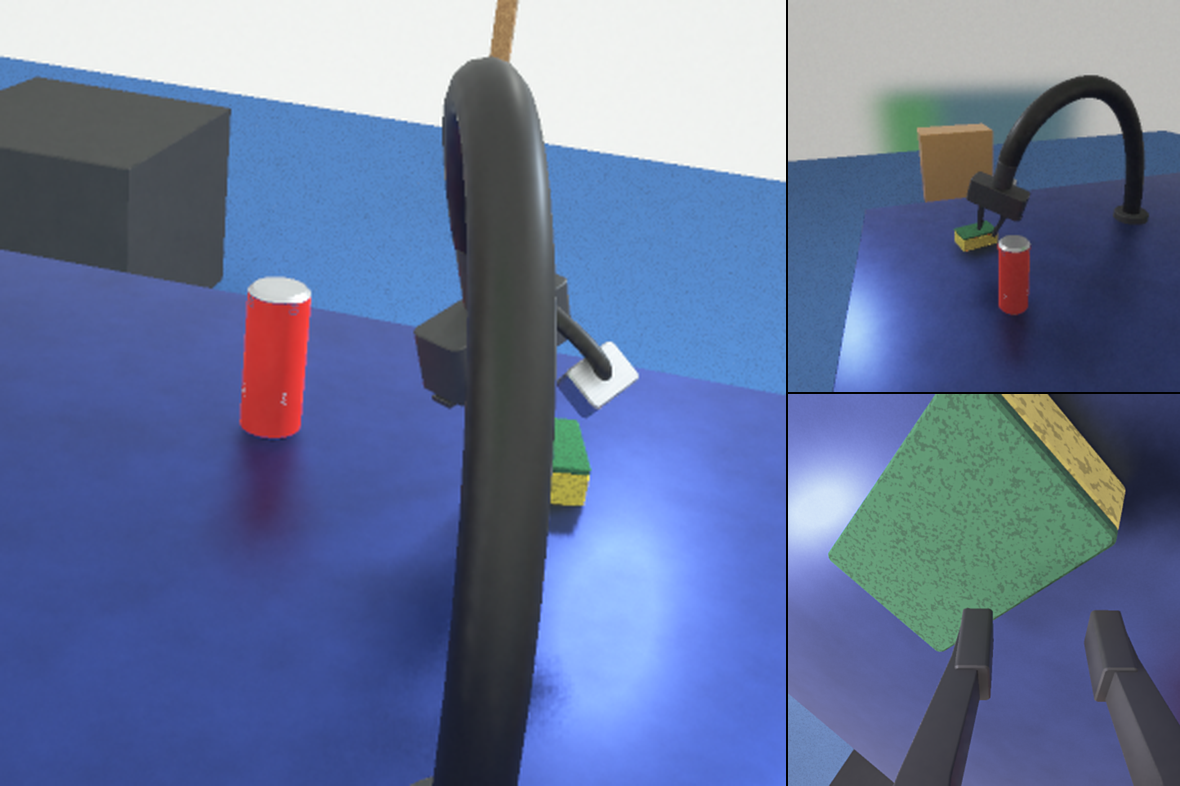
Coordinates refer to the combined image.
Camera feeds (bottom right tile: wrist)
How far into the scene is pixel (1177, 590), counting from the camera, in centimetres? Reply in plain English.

Pixel (1177, 590) appears at a camera distance of 13.8 cm.

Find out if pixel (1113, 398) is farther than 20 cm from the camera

no

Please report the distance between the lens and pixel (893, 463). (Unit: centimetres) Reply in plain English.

The range from the camera to pixel (893, 463) is 10.8 cm.

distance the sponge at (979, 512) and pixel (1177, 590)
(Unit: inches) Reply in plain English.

The 3D distance between the sponge at (979, 512) and pixel (1177, 590) comes to 3.4 in.

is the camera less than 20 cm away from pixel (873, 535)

yes

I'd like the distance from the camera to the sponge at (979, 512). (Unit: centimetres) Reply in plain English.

The sponge at (979, 512) lies at roughly 10.7 cm from the camera.

